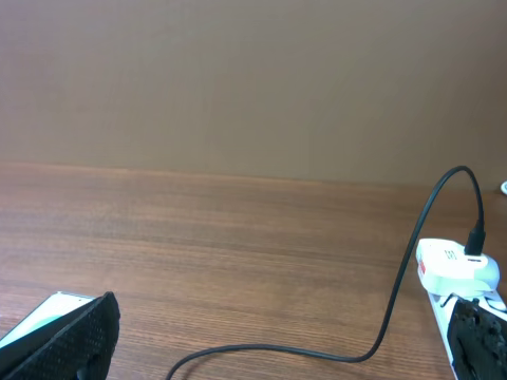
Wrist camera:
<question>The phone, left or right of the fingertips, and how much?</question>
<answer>left by 8.8 inches</answer>
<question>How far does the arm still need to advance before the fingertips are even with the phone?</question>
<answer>about 7.4 inches</answer>
